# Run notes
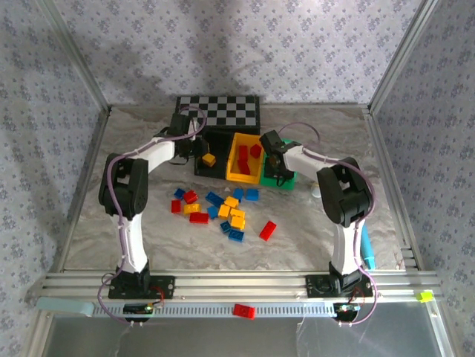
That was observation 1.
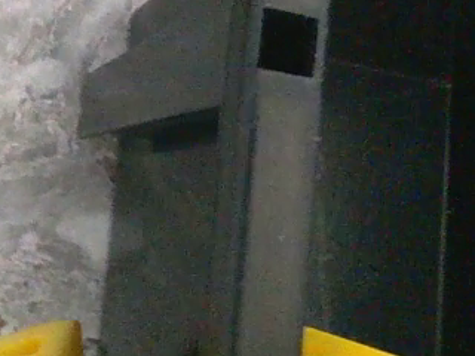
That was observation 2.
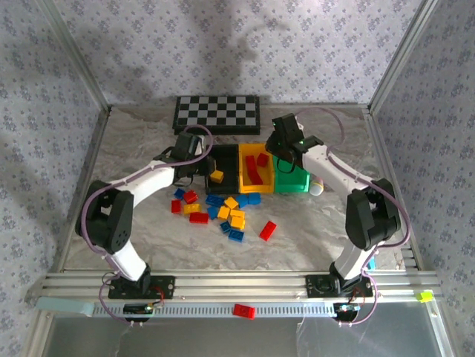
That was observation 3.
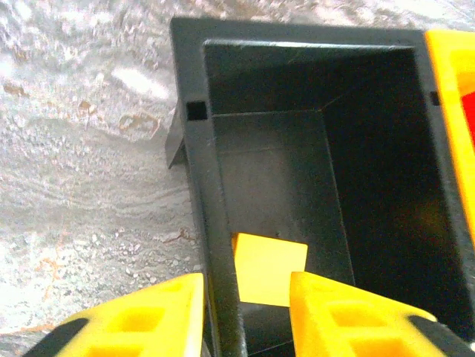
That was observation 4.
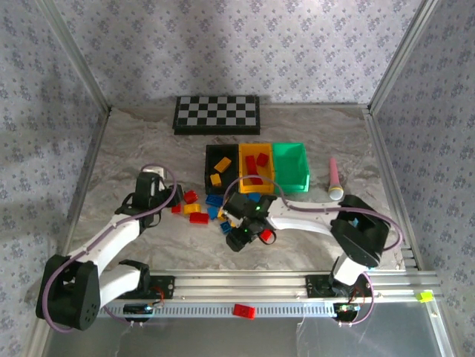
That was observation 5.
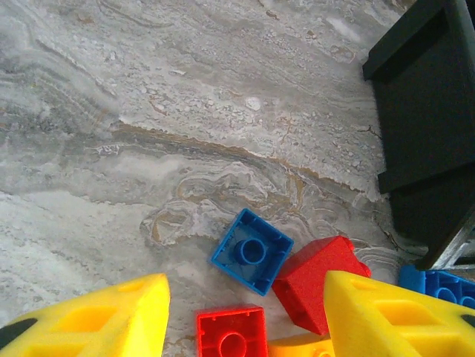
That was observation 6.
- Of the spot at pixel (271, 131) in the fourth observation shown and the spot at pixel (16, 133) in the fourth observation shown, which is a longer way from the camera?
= spot at pixel (271, 131) in the fourth observation shown
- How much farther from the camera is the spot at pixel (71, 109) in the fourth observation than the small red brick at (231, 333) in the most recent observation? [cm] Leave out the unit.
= 2.5
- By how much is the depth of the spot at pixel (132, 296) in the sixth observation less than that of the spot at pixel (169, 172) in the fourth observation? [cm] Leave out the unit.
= 9.5
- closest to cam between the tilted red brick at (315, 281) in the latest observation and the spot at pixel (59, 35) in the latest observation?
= tilted red brick at (315, 281) in the latest observation
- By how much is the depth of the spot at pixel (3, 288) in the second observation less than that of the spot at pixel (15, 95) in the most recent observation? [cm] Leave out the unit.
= 3.9
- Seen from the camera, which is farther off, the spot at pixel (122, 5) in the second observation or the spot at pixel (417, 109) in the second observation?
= spot at pixel (417, 109) in the second observation
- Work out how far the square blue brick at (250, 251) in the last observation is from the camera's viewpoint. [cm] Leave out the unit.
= 15.4
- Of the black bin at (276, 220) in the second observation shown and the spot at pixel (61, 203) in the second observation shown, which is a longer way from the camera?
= spot at pixel (61, 203) in the second observation shown
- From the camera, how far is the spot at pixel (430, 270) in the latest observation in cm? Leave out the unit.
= 16.0
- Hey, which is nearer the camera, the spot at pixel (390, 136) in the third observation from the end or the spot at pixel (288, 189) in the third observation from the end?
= spot at pixel (390, 136) in the third observation from the end
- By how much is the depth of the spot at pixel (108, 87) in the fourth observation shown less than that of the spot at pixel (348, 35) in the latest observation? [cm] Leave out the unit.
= 7.5
